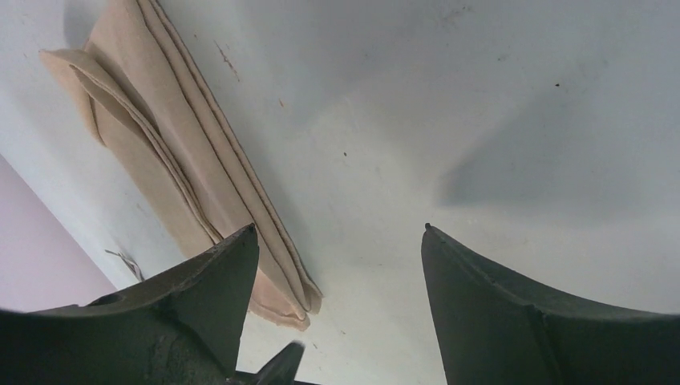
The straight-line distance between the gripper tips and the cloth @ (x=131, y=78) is 19.1 centimeters.
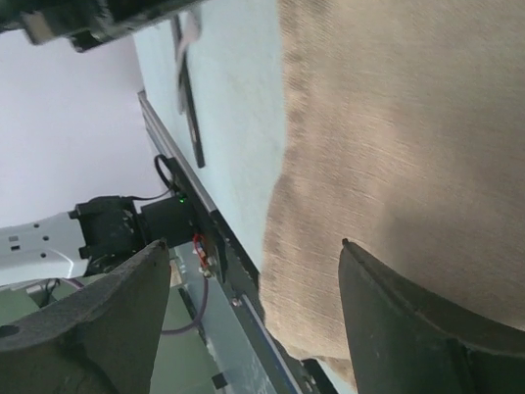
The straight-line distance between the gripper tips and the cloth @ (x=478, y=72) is 8.7 centimeters.
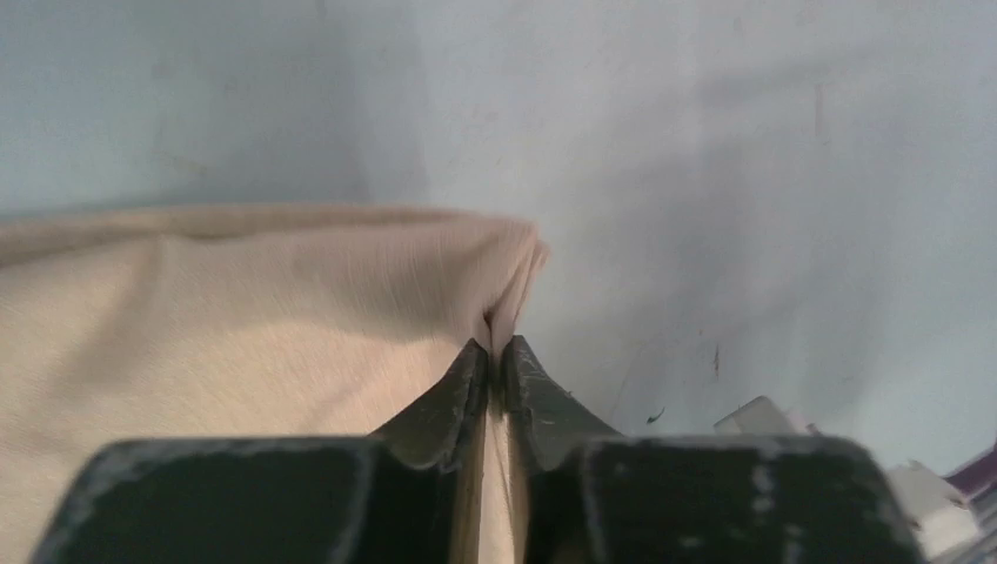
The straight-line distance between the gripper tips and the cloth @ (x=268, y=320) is 6.7 centimeters.
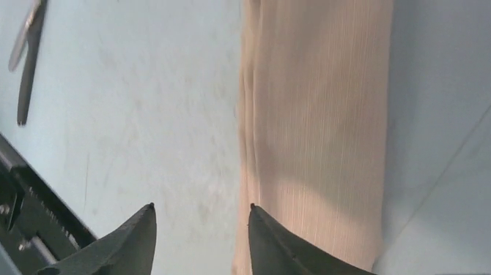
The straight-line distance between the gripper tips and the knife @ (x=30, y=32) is 34.0 centimeters.
